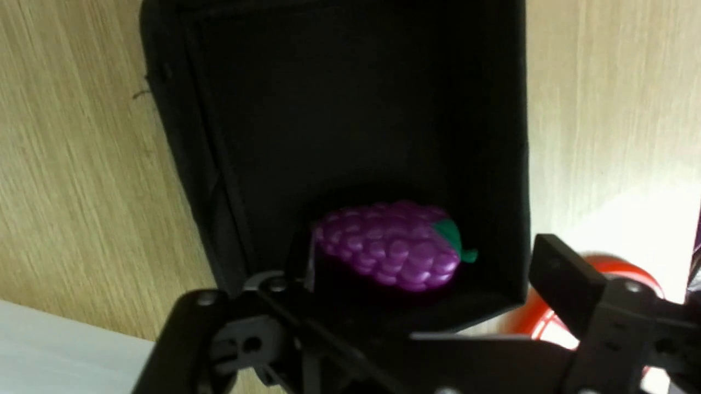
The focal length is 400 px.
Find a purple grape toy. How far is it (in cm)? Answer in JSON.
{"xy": [395, 239], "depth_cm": 19.5}
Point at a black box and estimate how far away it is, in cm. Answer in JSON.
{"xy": [342, 103], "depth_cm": 21.1}
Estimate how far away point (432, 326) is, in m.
0.192
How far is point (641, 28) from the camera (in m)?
0.240
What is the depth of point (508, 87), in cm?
18.3
